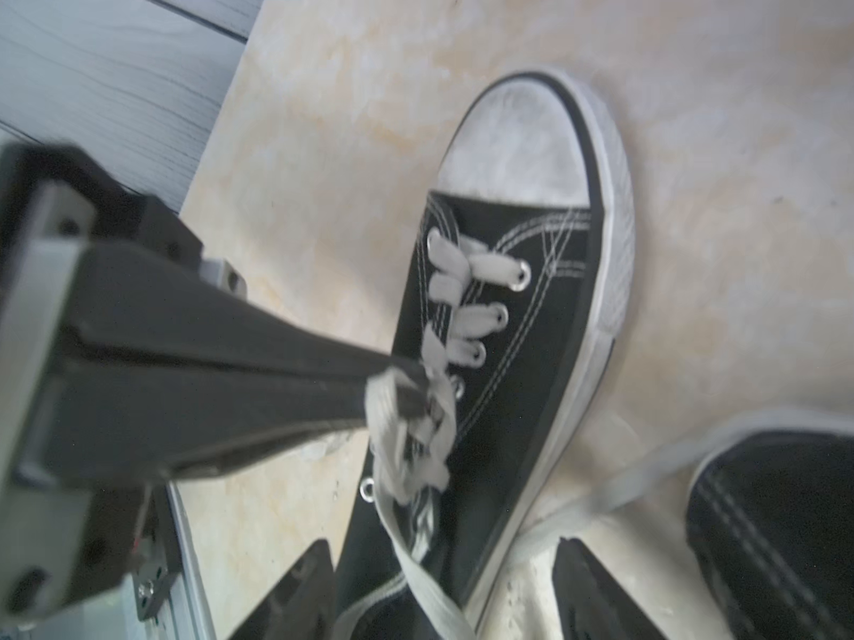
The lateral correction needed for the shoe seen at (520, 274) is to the right.
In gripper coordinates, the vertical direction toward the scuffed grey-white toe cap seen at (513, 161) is up.
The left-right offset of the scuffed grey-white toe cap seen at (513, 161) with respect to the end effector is 0.022 m to the right.
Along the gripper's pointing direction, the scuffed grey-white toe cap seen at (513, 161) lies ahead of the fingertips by 0.081 m.
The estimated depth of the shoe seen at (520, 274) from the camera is 0.125 m.
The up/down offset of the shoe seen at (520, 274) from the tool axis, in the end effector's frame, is 0.050 m up.
